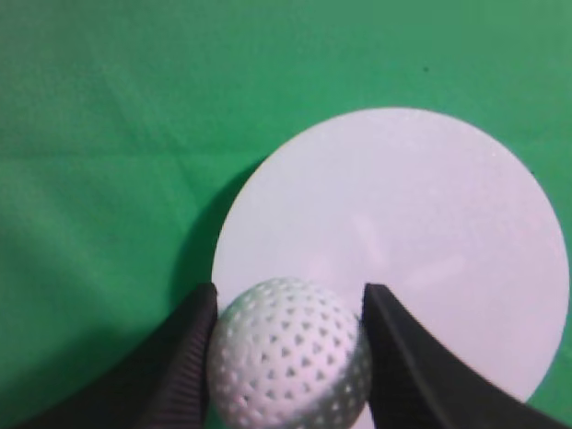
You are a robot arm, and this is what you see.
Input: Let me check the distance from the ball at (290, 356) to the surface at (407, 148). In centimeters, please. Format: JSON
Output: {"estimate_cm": 8.9}
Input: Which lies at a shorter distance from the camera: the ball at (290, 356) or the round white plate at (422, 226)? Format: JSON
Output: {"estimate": "ball"}
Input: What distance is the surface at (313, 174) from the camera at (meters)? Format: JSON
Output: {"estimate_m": 0.156}
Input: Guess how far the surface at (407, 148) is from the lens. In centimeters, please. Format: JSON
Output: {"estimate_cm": 15.4}
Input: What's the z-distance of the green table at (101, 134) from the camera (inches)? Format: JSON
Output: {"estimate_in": 7.0}
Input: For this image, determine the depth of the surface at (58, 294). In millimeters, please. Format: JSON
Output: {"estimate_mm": 183}
